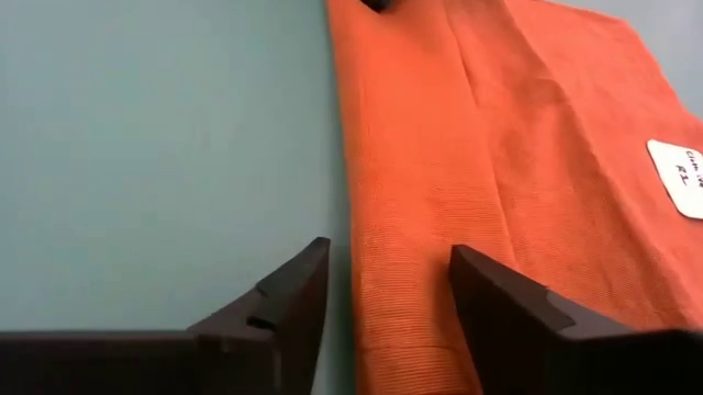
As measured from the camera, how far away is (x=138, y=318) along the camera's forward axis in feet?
0.29

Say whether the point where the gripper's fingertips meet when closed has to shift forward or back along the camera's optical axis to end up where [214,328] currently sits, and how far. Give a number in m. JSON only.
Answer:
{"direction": "back", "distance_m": 0.053}

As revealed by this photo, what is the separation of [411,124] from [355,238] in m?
0.05

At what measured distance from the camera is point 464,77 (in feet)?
0.49

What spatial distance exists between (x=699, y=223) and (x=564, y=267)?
83mm

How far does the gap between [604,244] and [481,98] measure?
0.245 ft

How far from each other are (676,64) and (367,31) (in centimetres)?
20.5

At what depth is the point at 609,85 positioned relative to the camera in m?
0.18

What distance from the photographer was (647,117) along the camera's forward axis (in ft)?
0.58

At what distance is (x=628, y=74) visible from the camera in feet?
0.63

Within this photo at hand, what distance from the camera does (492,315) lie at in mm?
77

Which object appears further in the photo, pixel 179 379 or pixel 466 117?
pixel 466 117

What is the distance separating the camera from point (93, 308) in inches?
3.44

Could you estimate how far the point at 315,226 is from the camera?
11.4 centimetres

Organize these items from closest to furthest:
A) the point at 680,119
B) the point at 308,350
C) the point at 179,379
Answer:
the point at 179,379 → the point at 308,350 → the point at 680,119

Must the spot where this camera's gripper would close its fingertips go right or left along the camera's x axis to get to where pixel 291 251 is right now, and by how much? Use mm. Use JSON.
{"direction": "left", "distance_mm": 29}

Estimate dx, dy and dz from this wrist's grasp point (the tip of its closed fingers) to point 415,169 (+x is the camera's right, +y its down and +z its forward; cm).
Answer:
(1.1, -2.9, 1.2)

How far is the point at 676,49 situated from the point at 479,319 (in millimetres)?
256

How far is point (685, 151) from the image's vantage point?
0.17m

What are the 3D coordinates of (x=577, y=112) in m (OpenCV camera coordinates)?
(0.100, -0.039, 0.157)

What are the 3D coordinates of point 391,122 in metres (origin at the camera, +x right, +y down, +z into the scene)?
(0.014, -0.028, 0.128)

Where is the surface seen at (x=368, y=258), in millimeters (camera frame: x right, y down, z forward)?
(5, 17, 103)

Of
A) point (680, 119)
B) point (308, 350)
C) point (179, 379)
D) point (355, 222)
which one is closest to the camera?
point (179, 379)

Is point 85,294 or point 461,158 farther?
point 461,158

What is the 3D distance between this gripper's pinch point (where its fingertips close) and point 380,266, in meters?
0.008

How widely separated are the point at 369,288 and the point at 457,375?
0.03 metres

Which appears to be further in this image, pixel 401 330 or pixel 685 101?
pixel 685 101
